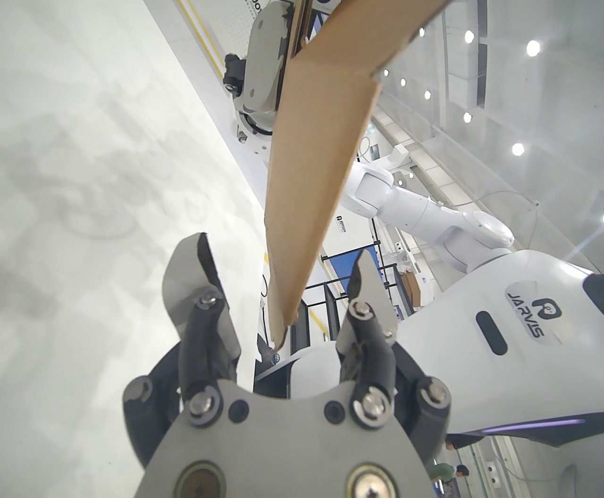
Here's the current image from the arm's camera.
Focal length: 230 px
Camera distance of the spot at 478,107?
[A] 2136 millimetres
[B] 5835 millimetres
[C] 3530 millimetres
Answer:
[C] 3530 millimetres
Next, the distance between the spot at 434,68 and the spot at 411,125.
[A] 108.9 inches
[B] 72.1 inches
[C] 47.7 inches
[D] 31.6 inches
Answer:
[C] 47.7 inches
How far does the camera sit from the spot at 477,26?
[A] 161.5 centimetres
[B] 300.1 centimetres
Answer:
[B] 300.1 centimetres
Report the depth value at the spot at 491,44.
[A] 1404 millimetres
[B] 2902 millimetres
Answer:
[B] 2902 millimetres
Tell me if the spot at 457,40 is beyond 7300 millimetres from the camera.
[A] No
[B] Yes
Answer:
[A] No
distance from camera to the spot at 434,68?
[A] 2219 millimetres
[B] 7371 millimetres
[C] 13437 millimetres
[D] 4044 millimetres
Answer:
[D] 4044 millimetres
